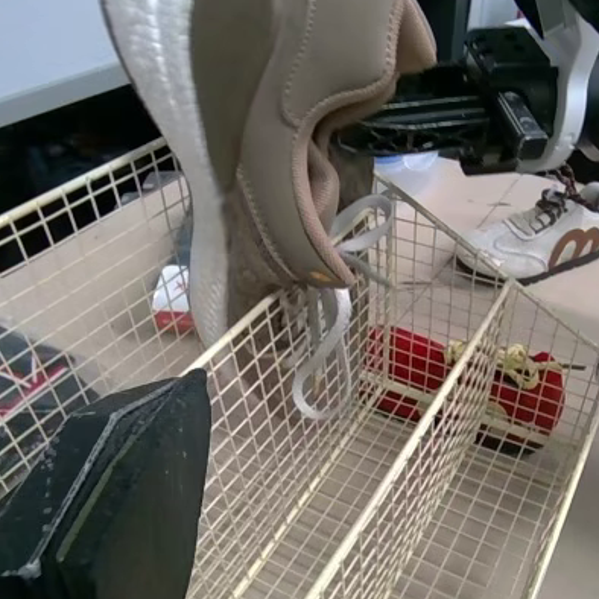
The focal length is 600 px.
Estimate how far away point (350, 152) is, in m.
0.262
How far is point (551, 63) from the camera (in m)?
0.255
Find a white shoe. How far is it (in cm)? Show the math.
Pixel: (551, 237)
Edge pixels: (530, 210), (553, 273)
Size in the image = √((553 - 530)² + (273 - 210)²) = 67 px
Physical size ≈ 6.3 cm
Distance from the camera = focal length · physical size / size in the image = 600 · 6.3 / 67 = 56.4 cm
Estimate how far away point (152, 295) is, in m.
0.489
